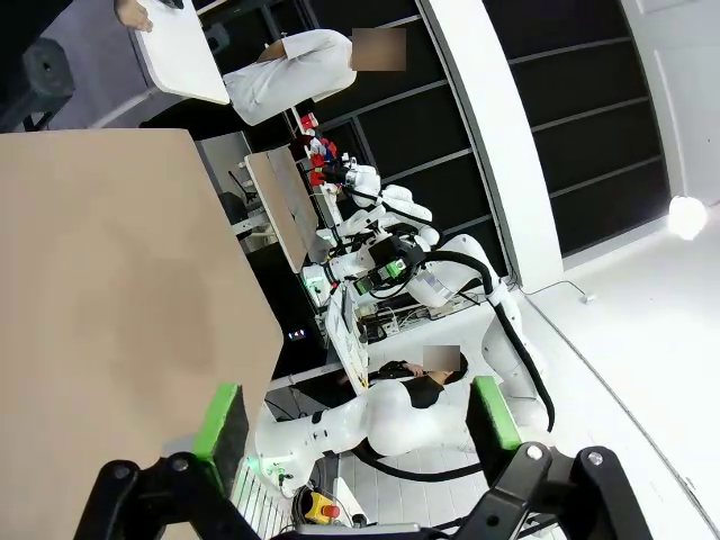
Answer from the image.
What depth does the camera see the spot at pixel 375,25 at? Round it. 412 centimetres
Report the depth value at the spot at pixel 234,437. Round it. 13 centimetres
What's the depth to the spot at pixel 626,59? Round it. 395 centimetres
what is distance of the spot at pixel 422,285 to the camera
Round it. 84 centimetres
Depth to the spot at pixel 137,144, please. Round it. 64 centimetres
